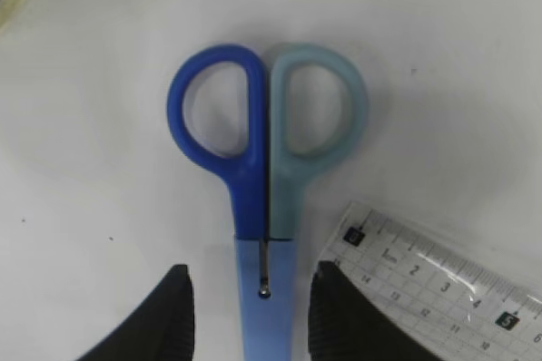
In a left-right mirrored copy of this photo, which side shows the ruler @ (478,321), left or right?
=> Left.
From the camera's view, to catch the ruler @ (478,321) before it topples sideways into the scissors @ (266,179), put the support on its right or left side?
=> Left.
